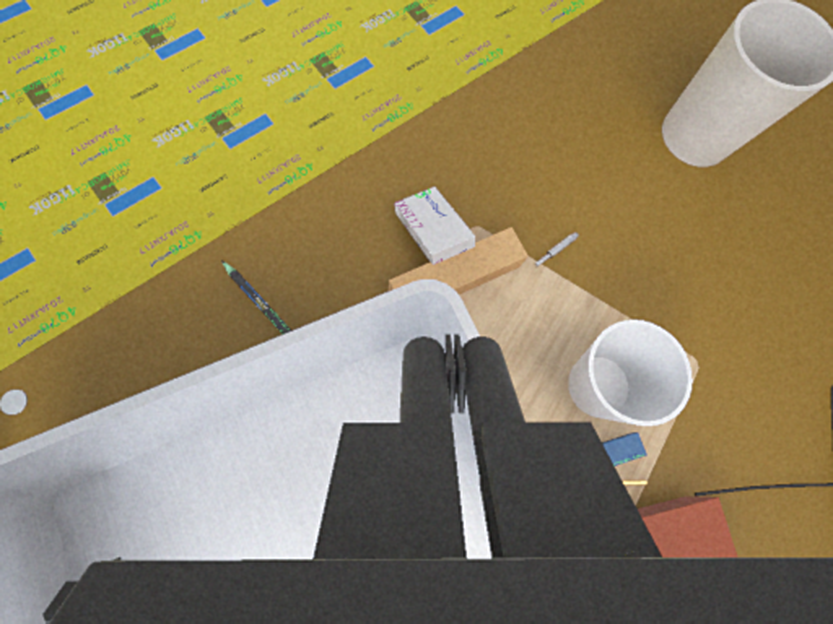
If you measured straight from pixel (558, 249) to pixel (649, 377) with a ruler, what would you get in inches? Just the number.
5.5
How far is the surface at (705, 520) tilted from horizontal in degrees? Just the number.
8
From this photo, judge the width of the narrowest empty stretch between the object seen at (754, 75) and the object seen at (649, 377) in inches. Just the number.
8.3
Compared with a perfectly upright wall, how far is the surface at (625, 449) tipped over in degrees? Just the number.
90
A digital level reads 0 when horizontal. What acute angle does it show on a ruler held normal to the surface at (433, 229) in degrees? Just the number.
67
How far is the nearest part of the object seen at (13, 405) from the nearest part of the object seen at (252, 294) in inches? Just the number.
7.2
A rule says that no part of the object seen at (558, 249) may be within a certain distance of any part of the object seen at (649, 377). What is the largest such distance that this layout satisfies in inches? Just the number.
3.6
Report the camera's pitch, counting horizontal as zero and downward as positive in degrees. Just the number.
73
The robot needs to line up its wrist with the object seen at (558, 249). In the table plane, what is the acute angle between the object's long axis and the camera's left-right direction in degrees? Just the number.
38
